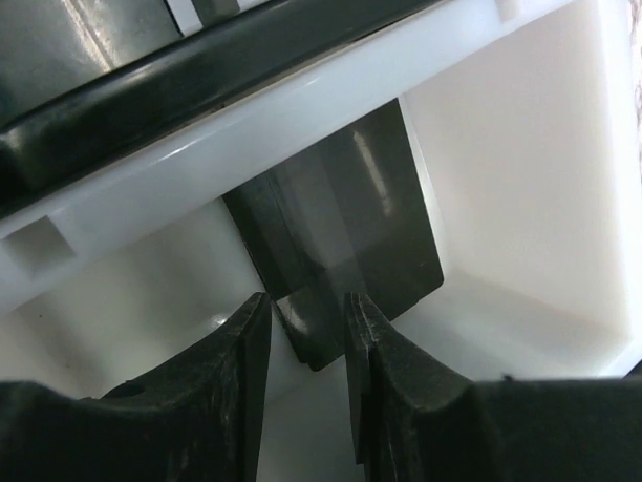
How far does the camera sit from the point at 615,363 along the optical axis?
0.133 metres

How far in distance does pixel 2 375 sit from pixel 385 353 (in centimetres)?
11.2

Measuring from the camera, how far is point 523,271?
15.5 cm

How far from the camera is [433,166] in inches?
6.62

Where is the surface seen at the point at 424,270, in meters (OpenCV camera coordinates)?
(0.042, 0.012, 0.183)

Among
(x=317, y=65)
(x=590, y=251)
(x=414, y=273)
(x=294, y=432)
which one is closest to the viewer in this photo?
(x=317, y=65)

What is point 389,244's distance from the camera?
0.173 metres

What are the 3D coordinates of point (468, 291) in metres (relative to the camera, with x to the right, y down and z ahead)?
(0.059, 0.020, 0.179)

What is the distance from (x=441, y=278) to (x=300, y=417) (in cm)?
7.9

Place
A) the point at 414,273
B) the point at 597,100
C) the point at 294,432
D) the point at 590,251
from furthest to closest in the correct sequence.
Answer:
1. the point at 414,273
2. the point at 294,432
3. the point at 590,251
4. the point at 597,100

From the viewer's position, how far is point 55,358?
0.136 meters

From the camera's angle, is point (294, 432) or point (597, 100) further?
point (294, 432)

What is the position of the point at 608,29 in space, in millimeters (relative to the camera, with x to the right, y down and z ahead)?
(63, -46, 98)

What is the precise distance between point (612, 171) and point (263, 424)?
13.0cm

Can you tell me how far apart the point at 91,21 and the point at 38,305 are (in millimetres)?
79

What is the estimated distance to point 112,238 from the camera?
0.063m

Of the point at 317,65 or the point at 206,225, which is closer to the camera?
the point at 317,65

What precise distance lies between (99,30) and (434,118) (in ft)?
0.342

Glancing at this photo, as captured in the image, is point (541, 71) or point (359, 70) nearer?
point (359, 70)

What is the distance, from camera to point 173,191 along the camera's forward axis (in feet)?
0.214

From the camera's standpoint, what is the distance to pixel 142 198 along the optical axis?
63 mm

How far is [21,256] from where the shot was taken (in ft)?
0.195

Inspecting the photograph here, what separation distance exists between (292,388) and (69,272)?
121 mm
